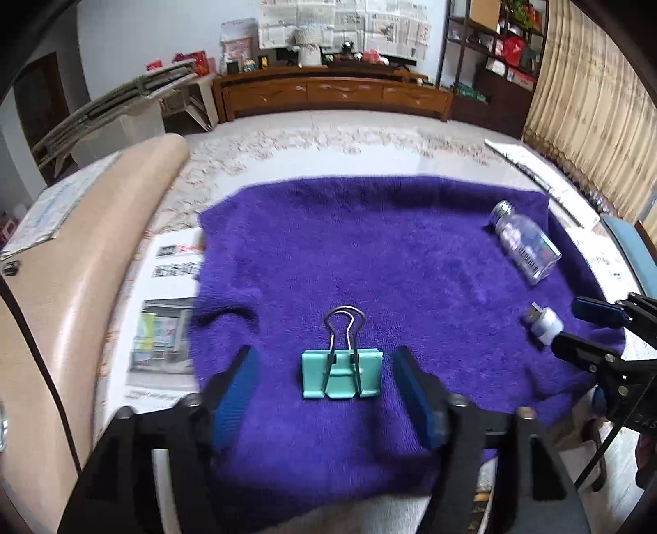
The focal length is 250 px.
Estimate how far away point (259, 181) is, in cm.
25.9
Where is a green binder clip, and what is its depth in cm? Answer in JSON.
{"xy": [343, 373], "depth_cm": 12.5}
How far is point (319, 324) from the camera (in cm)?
15.5
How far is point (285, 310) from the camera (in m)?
0.160
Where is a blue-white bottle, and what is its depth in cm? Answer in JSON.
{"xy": [532, 251], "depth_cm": 16.9}
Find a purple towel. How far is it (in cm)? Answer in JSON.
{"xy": [409, 251], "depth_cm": 19.1}
